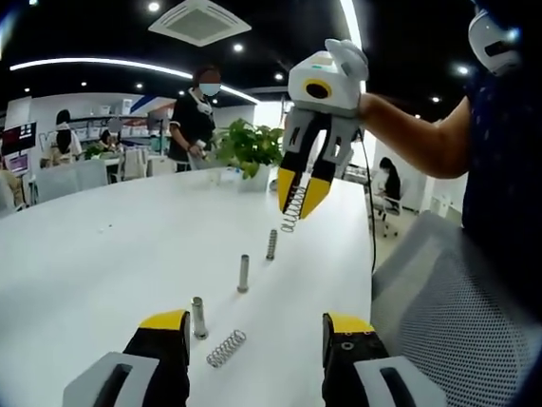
Q: Distance of pixel (318, 172) from the lens?
A: 20.7 cm B: 14.4 cm
A: A
Q: Distance of pixel (172, 123) from the lens?
A: 129.8 cm B: 217.4 cm
A: A
Q: Distance of pixel (223, 314) from the lens?
A: 22.2 cm B: 48.4 cm C: 105.4 cm
A: A
